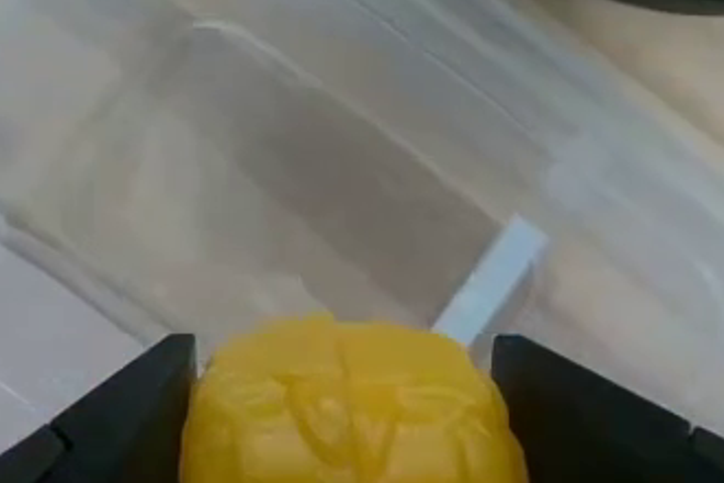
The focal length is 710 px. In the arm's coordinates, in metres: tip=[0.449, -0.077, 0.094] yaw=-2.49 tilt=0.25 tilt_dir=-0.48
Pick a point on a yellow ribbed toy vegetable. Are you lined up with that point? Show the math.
Yellow ribbed toy vegetable: at (352, 433)
Spot straight below the gripper: (361, 363)
Gap right in the image ≈ -0.001 m
Gap up in the image ≈ 0.001 m
Image right, in the arm's axes = (cos(yaw), sin(yaw)) = (cos(-2.49), sin(-2.49)) = (-0.795, -0.606)
Image up, in the arm's axes = (-sin(yaw), cos(yaw)) = (0.606, -0.795)
Move = gap right × image right + gap up × image up = -0.001 × (-0.795, -0.606) + 0.001 × (0.606, -0.795) = (0.001, 0.000) m
Target = tip + move = (0.449, -0.077) + (0.001, 0.000) = (0.450, -0.077) m
Length of the move = √(0.001² + 0.000²) = 0.001 m
Lined up (within 0.02 m)? 0.001 < 0.02, so yes
